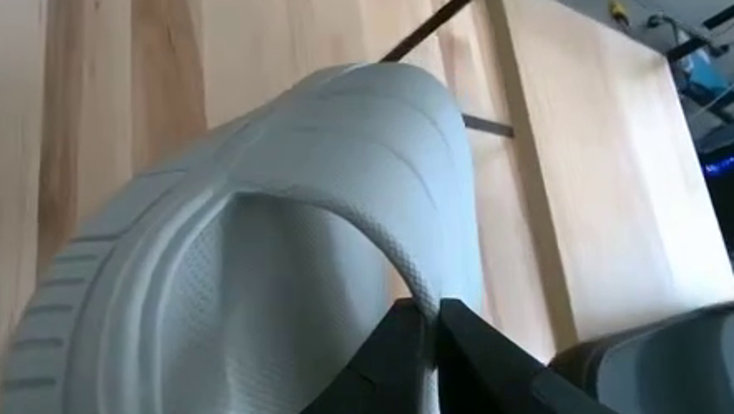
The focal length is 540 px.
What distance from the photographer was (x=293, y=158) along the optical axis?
10.5 cm

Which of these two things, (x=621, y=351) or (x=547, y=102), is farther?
(x=547, y=102)

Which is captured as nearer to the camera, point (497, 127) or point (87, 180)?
point (87, 180)

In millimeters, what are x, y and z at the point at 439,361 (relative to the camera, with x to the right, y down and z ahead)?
(12, 26, 90)

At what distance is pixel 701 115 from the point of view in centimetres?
302.3

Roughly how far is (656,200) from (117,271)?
0.322 meters

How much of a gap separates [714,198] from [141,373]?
300.6 centimetres

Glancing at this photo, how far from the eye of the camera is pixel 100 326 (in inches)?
3.56

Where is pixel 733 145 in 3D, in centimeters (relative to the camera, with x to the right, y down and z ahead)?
(177.8, -29.9, 254.5)

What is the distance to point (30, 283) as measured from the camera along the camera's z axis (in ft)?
0.837

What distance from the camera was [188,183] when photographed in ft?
0.345

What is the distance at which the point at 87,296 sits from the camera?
93mm

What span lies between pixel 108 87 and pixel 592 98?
28.3 cm

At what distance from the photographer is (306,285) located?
5.48 inches

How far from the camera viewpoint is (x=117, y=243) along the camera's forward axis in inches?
3.87

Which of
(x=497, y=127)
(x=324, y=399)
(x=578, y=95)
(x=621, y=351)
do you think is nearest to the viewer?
(x=324, y=399)

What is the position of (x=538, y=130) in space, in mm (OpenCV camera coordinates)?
(90, -40, 280)

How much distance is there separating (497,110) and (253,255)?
42.9 centimetres

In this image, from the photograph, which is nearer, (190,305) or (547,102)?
(190,305)

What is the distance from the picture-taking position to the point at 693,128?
2930 mm

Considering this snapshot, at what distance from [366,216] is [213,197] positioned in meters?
0.030

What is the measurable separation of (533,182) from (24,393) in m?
0.235

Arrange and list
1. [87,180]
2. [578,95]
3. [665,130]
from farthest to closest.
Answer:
[665,130], [578,95], [87,180]
